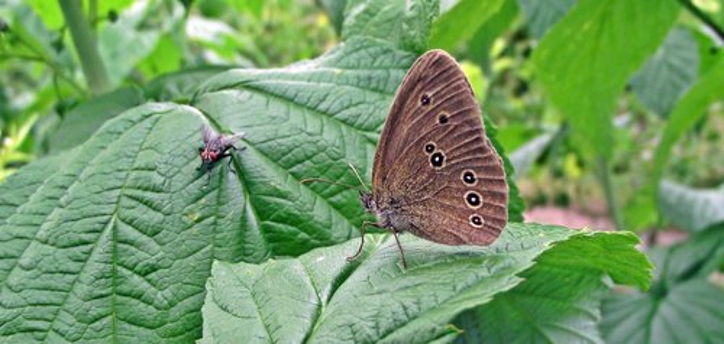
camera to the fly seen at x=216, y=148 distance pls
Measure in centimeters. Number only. 16.7
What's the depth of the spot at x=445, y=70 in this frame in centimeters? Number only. 15.8
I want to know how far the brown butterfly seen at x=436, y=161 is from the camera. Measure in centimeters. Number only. 16.4
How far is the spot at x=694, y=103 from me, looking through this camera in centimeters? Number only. 24.4
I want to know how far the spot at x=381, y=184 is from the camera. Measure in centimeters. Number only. 16.7
